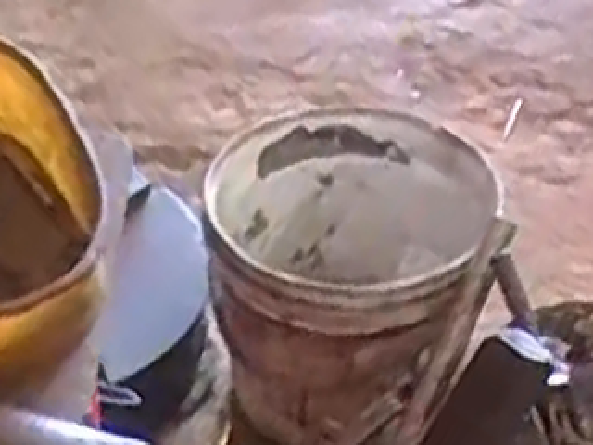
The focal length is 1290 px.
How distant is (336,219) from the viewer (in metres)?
0.934

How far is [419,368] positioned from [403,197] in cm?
14.3

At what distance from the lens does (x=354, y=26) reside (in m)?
1.140

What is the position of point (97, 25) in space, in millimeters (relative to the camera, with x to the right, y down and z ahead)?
(-166, -164, 1090)

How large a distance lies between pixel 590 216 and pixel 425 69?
7.68 inches

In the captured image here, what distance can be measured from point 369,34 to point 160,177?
0.726 feet

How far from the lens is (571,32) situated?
1217mm

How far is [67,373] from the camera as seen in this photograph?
559mm

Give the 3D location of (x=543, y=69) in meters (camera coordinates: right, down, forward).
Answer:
(0.230, -0.142, 1.196)

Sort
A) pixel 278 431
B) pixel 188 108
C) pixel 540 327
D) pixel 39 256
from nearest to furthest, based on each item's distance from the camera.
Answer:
pixel 39 256
pixel 540 327
pixel 278 431
pixel 188 108

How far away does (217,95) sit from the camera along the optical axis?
109.0 cm

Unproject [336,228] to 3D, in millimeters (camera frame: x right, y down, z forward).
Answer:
(29, 5, 939)

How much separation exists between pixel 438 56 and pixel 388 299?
439 millimetres

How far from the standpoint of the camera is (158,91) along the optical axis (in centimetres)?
109.3

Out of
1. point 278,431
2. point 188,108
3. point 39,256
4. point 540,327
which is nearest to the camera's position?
point 39,256

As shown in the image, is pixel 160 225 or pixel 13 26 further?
pixel 13 26

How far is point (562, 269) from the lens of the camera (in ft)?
3.401

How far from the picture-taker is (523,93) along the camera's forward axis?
46.48 inches

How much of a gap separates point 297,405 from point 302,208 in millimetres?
153

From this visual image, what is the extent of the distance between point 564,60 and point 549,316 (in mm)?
476

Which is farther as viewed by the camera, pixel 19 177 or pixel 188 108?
pixel 188 108

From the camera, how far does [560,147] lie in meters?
1.139
